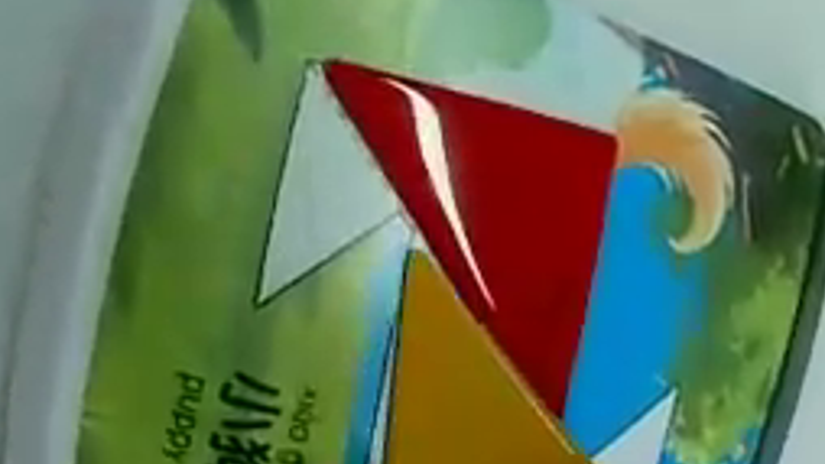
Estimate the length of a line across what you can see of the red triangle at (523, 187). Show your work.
True size ≈ 4.4 cm
Endpoints: (428, 249), (609, 133)
Apparent size = √((609 − 428)² + (249 − 133)²) = 215 px
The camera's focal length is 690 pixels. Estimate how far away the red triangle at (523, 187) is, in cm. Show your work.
Distance = focal length × true size ÷ apparent size = 690 × 4.4 ÷ 215 = 14.1 cm
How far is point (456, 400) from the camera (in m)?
0.12
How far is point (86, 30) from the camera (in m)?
0.12
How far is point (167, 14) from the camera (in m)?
0.11
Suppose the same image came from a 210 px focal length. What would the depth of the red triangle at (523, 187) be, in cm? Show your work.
Distance = focal length × true size ÷ apparent size = 210 × 4.4 ÷ 215 = 4.3 cm
